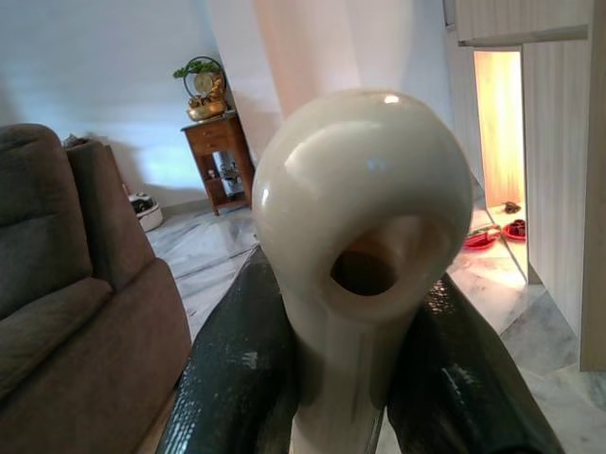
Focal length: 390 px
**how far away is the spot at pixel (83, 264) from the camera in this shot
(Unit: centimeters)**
roughly 91.0 cm

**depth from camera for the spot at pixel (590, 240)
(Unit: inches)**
roughly 31.7 in

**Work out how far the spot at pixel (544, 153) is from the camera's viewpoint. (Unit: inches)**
roughly 38.2 in

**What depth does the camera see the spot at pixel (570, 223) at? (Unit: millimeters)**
roughly 865 mm

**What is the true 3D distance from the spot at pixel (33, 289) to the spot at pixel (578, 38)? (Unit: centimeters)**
roughly 125.5 cm

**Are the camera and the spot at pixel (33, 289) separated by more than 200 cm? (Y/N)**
N

